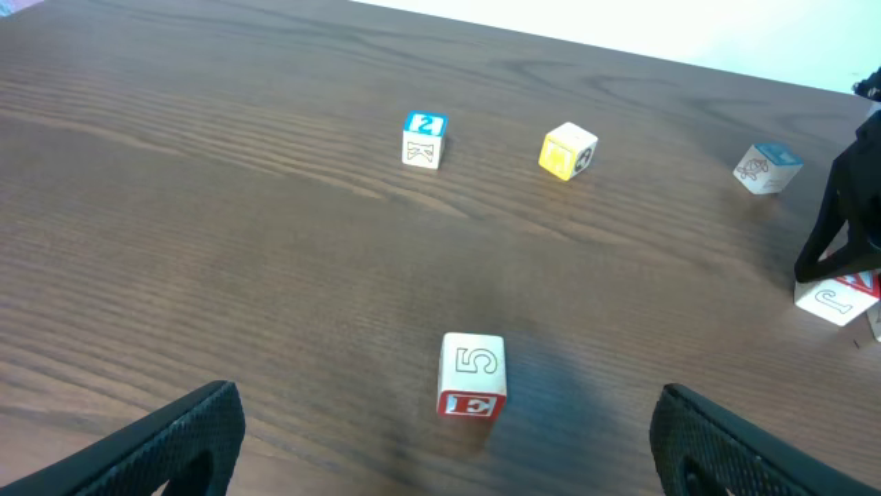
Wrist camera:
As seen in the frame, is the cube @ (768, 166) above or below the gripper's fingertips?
Above

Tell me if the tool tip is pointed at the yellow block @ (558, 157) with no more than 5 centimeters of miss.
No

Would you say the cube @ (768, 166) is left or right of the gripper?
right

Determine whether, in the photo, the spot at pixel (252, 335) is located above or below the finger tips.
Above

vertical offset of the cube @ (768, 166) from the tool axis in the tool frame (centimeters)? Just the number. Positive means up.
-2.4

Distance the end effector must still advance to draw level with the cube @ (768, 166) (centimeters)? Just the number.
27.6

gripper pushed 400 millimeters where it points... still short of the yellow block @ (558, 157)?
No

